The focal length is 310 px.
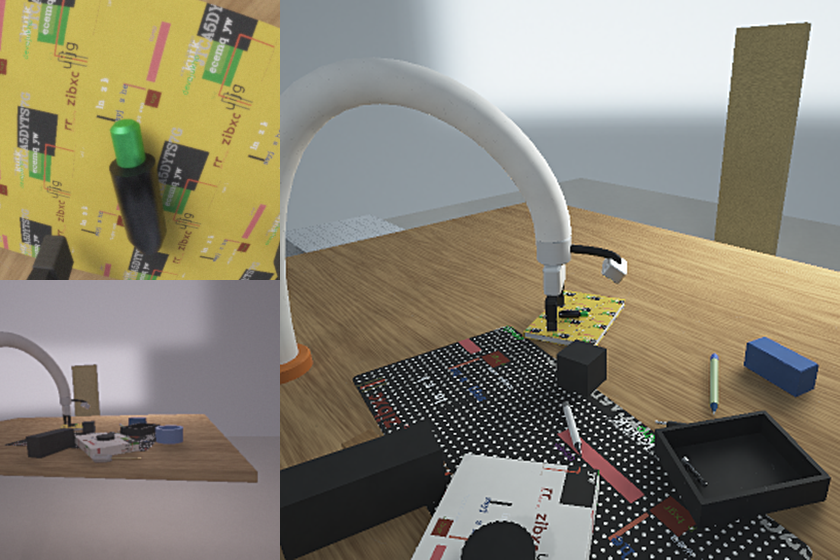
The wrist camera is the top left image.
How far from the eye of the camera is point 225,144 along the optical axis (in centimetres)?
9.8

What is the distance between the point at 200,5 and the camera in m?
0.080

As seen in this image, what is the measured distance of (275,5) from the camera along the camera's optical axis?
8.8 cm

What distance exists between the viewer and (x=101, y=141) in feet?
0.339

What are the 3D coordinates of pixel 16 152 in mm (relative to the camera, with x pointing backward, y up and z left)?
(-110, -4, 46)

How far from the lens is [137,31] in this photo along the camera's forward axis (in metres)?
0.086

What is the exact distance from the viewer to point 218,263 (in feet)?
0.405

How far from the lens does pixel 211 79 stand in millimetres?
89

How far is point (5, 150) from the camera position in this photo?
0.110m

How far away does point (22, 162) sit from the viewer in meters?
0.111
